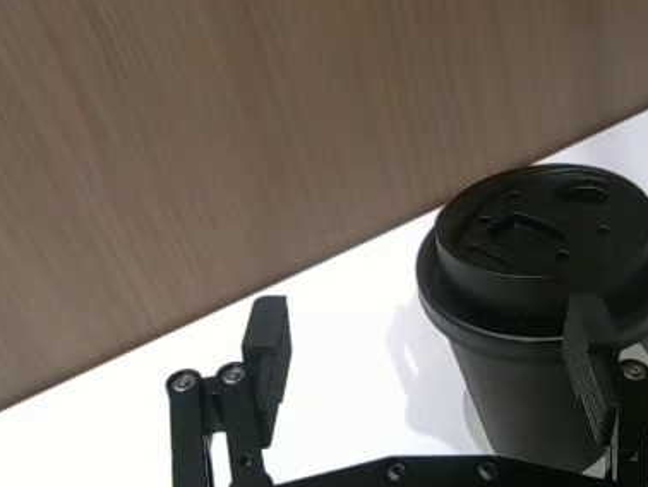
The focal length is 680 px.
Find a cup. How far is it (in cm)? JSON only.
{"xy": [551, 321], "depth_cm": 19.5}
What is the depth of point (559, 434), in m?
0.219
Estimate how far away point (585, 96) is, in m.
0.470
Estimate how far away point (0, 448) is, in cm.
34.0
